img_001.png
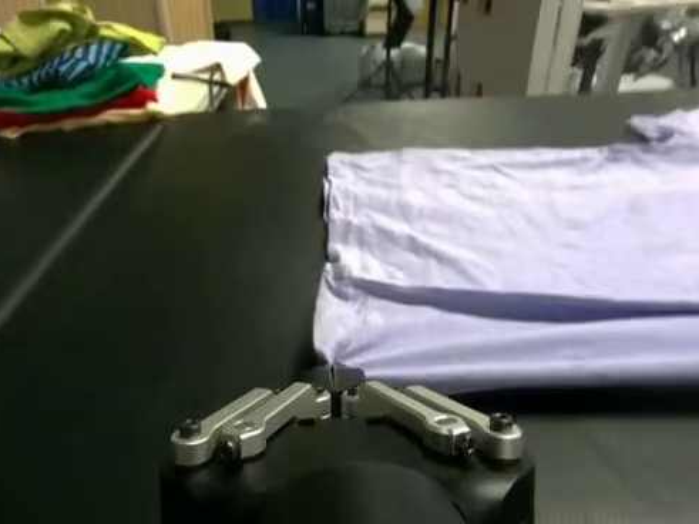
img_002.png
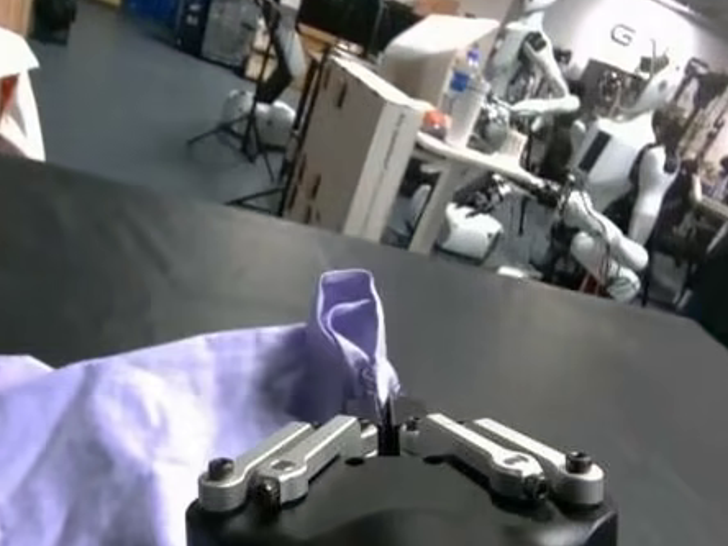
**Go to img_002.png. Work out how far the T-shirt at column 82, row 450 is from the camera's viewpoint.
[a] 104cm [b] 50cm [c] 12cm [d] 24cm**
[d] 24cm

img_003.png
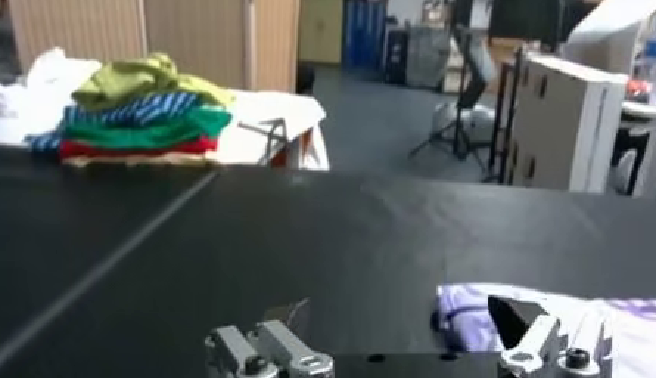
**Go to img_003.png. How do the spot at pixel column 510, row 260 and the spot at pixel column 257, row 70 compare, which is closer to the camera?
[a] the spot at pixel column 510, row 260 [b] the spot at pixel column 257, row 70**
[a] the spot at pixel column 510, row 260

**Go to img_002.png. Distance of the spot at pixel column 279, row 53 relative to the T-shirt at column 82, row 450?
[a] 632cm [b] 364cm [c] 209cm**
[b] 364cm

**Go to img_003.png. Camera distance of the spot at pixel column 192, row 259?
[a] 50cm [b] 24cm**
[a] 50cm

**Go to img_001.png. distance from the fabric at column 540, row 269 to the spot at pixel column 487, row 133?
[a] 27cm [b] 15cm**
[a] 27cm

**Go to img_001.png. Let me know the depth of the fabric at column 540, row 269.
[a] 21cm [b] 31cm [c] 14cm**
[b] 31cm

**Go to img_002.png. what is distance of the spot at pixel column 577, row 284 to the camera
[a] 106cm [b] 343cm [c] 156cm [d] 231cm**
[d] 231cm

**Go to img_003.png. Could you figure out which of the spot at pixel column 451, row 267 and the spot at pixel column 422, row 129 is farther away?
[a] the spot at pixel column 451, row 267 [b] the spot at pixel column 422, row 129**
[b] the spot at pixel column 422, row 129

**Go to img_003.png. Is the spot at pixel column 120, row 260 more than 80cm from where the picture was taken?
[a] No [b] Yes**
[a] No

